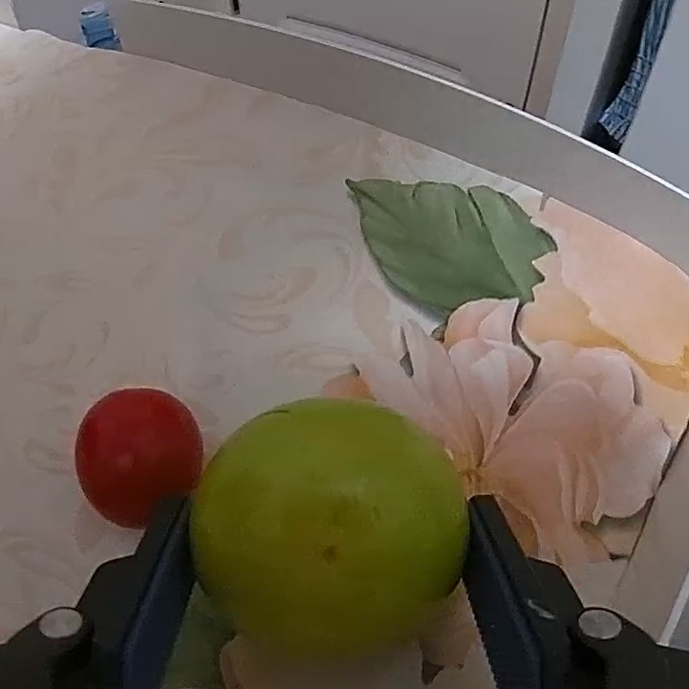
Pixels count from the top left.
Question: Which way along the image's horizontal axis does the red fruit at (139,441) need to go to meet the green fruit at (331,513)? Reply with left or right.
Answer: right

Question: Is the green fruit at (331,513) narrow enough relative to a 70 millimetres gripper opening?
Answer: yep

